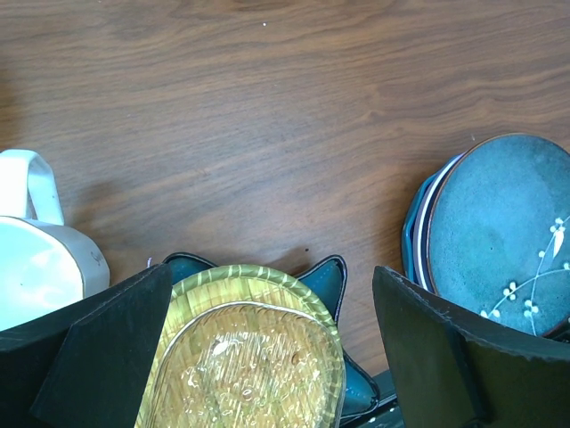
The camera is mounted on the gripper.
Question: Please say if the white mug is on the left or right of the tool.
Answer: left

Question: Give me the range from the camera to the white mug.
Answer: 0.249 m

Question: I need the distance from the fingertips to the dark teal plate at pixel (500,249).
Answer: 0.310 m

